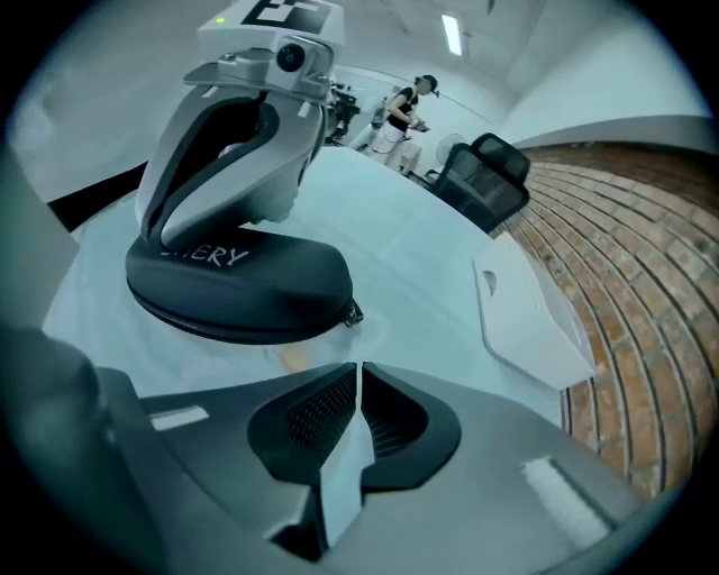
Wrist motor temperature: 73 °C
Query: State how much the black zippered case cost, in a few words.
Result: Can't tell from the photo
Query: What is the depth value of point (500, 156), in inches? A rough figure will do.
Result: Approximately 24 in.
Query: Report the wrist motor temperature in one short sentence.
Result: The wrist motor temperature is 73 °C.
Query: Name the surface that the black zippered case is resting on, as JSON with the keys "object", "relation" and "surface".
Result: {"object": "black zippered case", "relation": "on", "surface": "table"}
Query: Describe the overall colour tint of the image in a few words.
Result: Cool, bluish-green tint
